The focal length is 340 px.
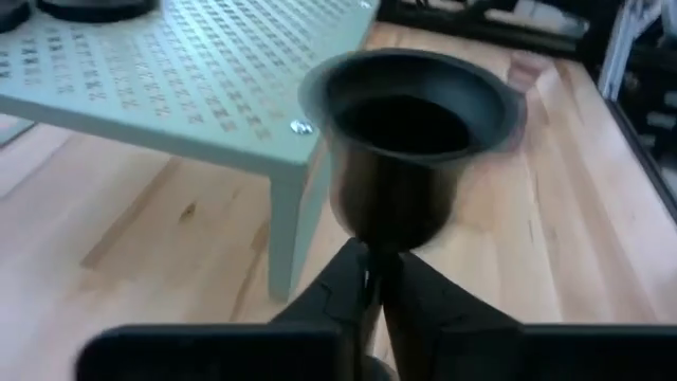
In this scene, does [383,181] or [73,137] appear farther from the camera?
[73,137]

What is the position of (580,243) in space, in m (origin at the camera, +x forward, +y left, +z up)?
(0.305, -0.214, -0.045)

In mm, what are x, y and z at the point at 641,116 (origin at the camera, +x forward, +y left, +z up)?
(581, -514, 133)

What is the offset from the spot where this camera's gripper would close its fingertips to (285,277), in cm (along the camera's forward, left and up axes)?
(10.5, 4.6, -3.3)

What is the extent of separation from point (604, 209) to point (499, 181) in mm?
105

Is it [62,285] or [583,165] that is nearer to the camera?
[62,285]

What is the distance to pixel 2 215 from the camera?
0.821 ft

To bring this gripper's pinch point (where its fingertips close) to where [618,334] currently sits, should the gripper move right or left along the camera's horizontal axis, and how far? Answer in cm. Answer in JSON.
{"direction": "right", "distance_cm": 1.8}

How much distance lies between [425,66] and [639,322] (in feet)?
0.987

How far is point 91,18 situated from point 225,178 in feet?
0.474

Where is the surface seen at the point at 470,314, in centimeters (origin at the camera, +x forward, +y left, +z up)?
(6.1, -2.3, -2.1)

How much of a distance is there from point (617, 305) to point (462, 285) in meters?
0.125

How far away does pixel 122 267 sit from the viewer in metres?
0.237

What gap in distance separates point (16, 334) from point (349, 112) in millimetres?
250

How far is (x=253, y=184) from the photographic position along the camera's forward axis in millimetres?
302

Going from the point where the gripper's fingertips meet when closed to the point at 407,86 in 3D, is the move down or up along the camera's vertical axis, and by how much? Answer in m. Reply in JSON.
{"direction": "up", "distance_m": 0.046}

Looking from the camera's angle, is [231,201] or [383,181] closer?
[383,181]

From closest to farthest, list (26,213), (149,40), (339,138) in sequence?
1. (339,138)
2. (149,40)
3. (26,213)

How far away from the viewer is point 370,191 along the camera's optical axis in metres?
0.070

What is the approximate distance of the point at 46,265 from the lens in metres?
0.230

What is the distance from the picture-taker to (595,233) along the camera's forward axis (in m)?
0.315

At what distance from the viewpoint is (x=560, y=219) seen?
323mm

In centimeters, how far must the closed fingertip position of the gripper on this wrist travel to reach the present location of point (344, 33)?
17.5

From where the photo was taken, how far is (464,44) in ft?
1.876

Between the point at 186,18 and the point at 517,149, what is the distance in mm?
355

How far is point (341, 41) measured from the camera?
0.220 m

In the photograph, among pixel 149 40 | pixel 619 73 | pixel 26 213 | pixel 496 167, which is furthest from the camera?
pixel 619 73
